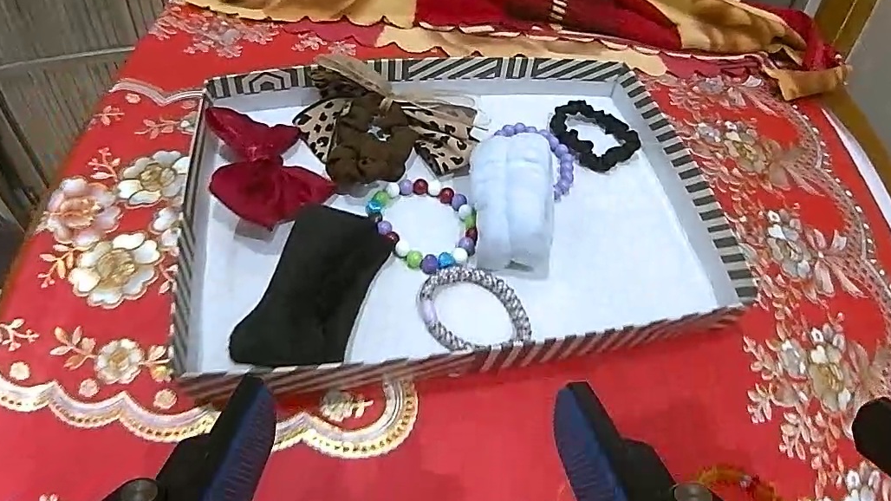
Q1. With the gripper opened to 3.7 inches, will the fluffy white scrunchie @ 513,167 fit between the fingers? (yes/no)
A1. Yes

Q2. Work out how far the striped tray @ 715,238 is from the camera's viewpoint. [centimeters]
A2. 31.1 centimeters

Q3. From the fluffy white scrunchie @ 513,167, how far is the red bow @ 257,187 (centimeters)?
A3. 14.9 centimeters

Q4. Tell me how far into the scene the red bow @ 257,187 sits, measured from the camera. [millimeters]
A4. 303 millimeters

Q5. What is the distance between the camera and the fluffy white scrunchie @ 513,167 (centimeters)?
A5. 30.1 centimeters

